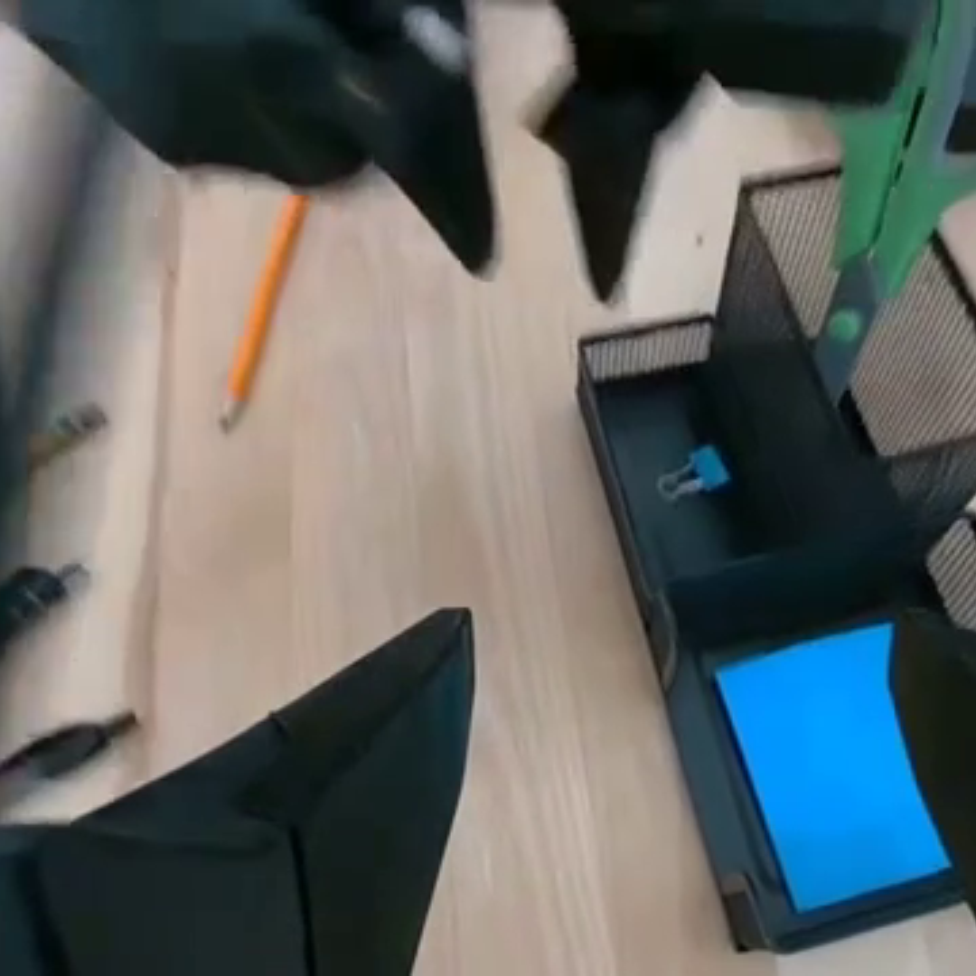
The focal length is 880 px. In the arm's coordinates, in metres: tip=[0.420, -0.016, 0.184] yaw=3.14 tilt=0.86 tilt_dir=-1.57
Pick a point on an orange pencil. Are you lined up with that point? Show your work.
Orange pencil: at (250, 348)
Spot straight below the gripper: (630, 839)
Offset right in the image ≈ -0.150 m
Offset up in the image ≈ 0.182 m
Image right, in the arm's axes = (cos(yaw), sin(yaw)) = (cos(3.14), sin(3.14)) = (-1.000, 0.002)
Image up, in the arm's axes = (-sin(yaw), cos(yaw)) = (-0.002, -1.000)
Move = offset right * image right + offset up * image up = -0.150 * (-1.000, 0.002) + 0.182 * (-0.002, -1.000) = (0.150, -0.182) m
Target = tip + move = (0.420, -0.016) + (0.150, -0.182) = (0.570, -0.198) m
Length of the move = sqrt(0.150^2 + (-0.182)^2) = 0.236 m
Lined up (within 0.02 m)? 0.236 >= 0.02, so no
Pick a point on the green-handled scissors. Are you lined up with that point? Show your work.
Green-handled scissors: at (906, 180)
Spot straight below the gripper: (630, 839)
Offset right in the image ≈ 0.078 m
Offset up in the image ≈ 0.163 m
Image right, in the arm's axes = (cos(yaw), sin(yaw)) = (cos(3.14), sin(3.14)) = (-1.000, 0.002)
Image up, in the arm's axes = (-sin(yaw), cos(yaw)) = (-0.002, -1.000)
Move = offset right * image right + offset up * image up = 0.078 * (-1.000, 0.002) + 0.163 * (-0.002, -1.000) = (-0.078, -0.163) m
Target = tip + move = (0.420, -0.016) + (-0.078, -0.163) = (0.342, -0.179) m
Length of the move = sqrt((-0.078)^2 + (-0.163)^2) = 0.181 m
Lined up (within 0.02 m)? 0.181 >= 0.02, so no
